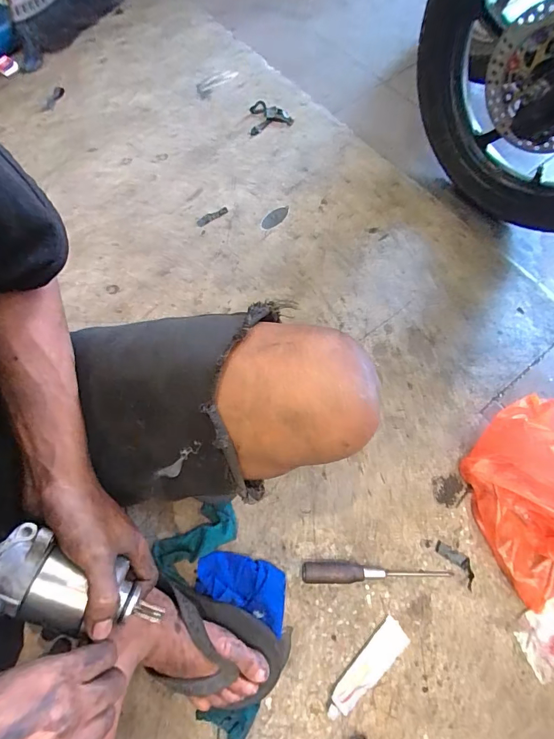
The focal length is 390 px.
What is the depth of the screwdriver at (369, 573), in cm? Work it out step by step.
Edge pixels: (300, 571), (453, 572)
Real size across the line of sight ~ 21.7 cm
Size in pixels = sqrt((453 - 300)**2 + (572 - 571)**2) = 153 px
Depth = focal length * real size / size in pixels = 390 * 21.7 / 153 = 55.3 cm
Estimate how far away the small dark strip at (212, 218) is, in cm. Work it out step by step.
Edge pixels: (196, 225), (227, 208)
Real size across the line of sight ~ 7.2 cm
Size in pixels = sqrt((227 - 196)**2 + (225 - 208)**2) = 35 px
Depth = focal length * real size / size in pixels = 390 * 7.2 / 35 = 80.2 cm
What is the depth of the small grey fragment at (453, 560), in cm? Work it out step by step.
Edge pixels: (437, 540), (473, 581)
Real size across the line of sight ~ 7.9 cm
Size in pixels = sqrt((473 - 437)**2 + (581 - 540)**2) = 55 px
Depth = focal length * real size / size in pixels = 390 * 7.9 / 55 = 56.0 cm
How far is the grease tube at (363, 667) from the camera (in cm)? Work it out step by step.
Edge pixels: (401, 626), (328, 717)
Real size across the line of sight ~ 15.4 cm
Size in pixels = sqrt((401 - 328)**2 + (717 - 626)**2) = 117 px
Depth = focal length * real size / size in pixels = 390 * 15.4 / 117 = 51.3 cm
